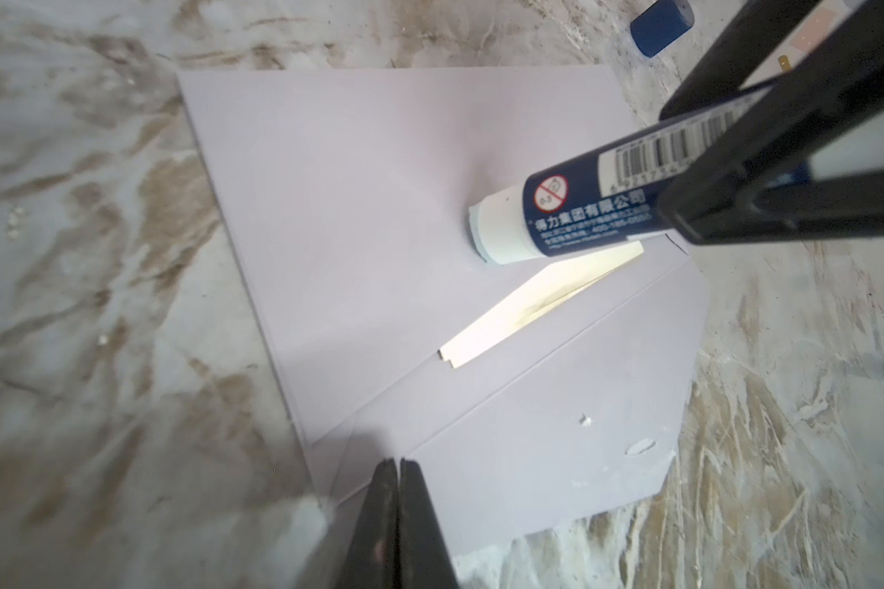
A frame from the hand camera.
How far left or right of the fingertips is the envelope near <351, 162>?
0.6 inches left
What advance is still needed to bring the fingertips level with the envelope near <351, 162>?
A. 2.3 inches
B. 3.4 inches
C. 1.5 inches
A
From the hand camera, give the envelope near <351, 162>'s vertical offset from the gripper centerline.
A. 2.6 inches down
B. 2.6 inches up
B
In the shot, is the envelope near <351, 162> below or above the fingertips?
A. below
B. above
B
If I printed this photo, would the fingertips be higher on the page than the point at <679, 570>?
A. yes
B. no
A
